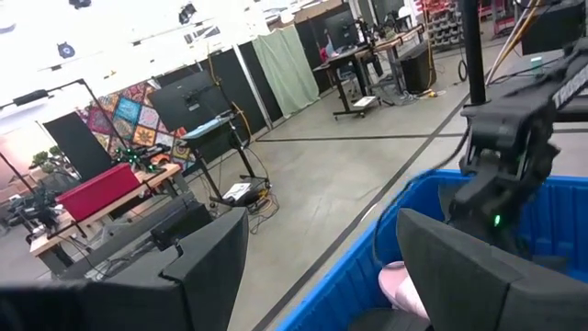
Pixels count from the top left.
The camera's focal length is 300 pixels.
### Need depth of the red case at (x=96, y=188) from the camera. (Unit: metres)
Estimated at 2.353 m.

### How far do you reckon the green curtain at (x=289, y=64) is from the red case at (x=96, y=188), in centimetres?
418.8 cm or so.

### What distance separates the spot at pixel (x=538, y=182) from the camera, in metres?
0.367 m, roughly.

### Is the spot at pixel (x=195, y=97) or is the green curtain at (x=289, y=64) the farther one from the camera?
The green curtain at (x=289, y=64) is further away.

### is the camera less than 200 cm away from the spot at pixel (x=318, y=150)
No

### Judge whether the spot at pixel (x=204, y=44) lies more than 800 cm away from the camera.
No

